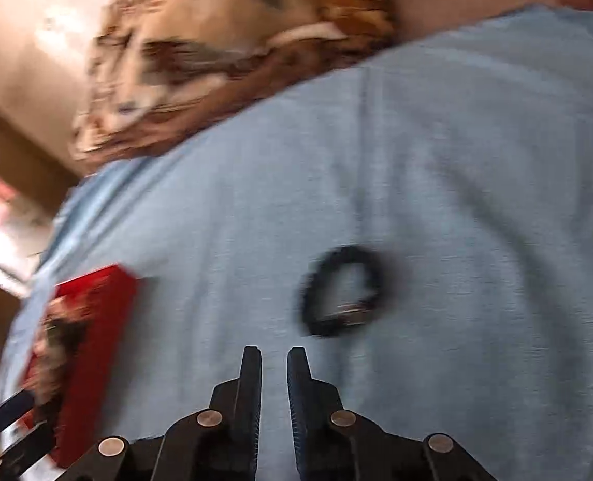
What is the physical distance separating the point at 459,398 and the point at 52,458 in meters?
0.344

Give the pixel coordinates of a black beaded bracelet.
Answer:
(343, 291)

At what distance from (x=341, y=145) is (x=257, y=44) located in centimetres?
23.4

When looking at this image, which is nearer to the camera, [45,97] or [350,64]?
[350,64]

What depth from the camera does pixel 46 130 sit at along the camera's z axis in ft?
3.307

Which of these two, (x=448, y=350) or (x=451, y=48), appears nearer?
(x=448, y=350)

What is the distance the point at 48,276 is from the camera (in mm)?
517

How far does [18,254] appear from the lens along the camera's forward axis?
904mm

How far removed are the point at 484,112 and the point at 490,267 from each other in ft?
0.437

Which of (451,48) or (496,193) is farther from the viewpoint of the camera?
(451,48)

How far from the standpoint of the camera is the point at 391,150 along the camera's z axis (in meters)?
0.231

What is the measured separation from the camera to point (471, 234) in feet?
0.522

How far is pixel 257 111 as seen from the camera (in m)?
0.415

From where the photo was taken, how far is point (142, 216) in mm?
429

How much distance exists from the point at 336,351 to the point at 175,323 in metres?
0.153

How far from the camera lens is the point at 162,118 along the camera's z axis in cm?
50.4

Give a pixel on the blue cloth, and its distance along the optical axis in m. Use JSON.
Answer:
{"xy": [508, 237], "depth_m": 0.145}

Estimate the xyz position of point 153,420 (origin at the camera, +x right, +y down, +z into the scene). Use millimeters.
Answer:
(-110, 138, 199)

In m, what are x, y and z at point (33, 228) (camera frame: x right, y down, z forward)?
(-1.065, -0.082, 0.975)
